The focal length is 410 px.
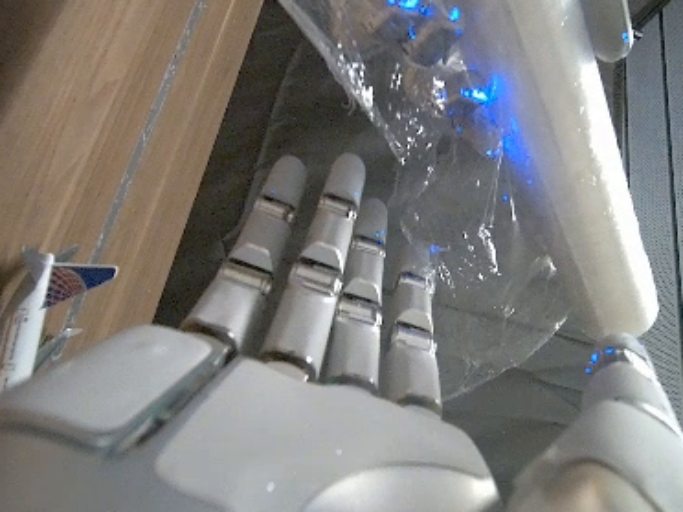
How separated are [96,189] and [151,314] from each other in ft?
0.95

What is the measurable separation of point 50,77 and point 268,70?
0.55 meters

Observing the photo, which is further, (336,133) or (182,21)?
(336,133)

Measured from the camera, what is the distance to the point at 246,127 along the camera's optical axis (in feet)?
2.36

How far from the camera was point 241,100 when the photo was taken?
2.396 ft

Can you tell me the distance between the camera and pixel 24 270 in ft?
0.88

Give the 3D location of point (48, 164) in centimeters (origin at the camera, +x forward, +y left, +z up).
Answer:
(26.5, 16.7, 4.7)

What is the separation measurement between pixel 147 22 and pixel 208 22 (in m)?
0.17

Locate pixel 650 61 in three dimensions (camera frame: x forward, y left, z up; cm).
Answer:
(164.7, -131.3, 76.1)

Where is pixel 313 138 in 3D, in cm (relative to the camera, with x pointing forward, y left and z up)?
(74.6, 4.4, 18.7)

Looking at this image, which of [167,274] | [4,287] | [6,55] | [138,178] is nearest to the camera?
[6,55]

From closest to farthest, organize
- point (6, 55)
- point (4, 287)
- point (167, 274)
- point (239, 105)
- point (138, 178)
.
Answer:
1. point (6, 55)
2. point (4, 287)
3. point (138, 178)
4. point (167, 274)
5. point (239, 105)

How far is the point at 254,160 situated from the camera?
0.71m

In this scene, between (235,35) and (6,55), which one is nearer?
(6,55)

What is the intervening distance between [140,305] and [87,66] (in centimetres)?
31.0

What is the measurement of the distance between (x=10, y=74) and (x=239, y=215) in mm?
457

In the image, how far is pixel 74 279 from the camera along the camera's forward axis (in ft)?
0.81

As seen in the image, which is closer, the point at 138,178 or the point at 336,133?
the point at 138,178

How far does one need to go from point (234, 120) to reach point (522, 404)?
69.1cm

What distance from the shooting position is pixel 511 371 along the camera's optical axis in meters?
0.73

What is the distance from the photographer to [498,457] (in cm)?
67.4

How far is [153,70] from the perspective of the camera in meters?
0.38

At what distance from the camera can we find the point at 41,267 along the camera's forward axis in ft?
0.79
